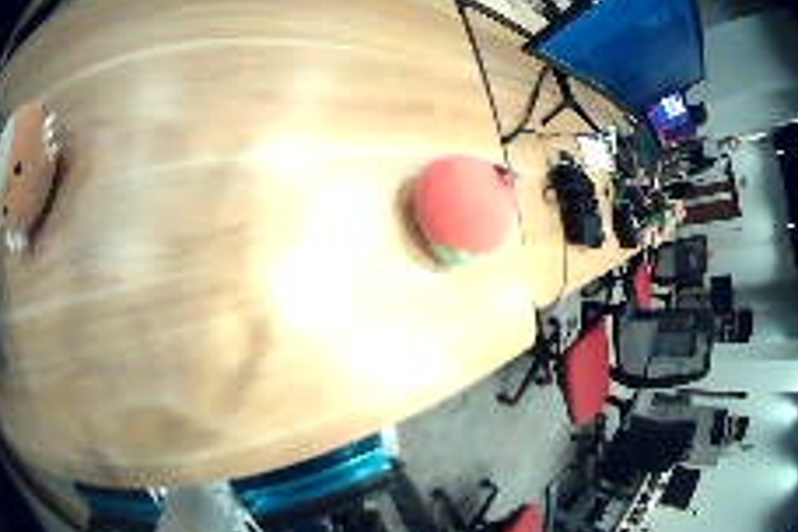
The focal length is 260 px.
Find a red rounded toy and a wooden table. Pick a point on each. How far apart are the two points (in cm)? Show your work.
Red rounded toy: at (463, 204), depth: about 25.9 cm
Wooden table: at (232, 239), depth: about 21.1 cm
Gap in the image plane: about 22.4 cm
Depth gap = 25.9 - 21.1 = 4.8 cm
Straight-line distance = sqrt(gap in the image plane^2 + depth gap^2) = sqrt(22.4^2 + 4.8^2) = 22.9 cm
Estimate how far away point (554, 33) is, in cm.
36.5
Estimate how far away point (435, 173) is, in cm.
26.5
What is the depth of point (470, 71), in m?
0.419
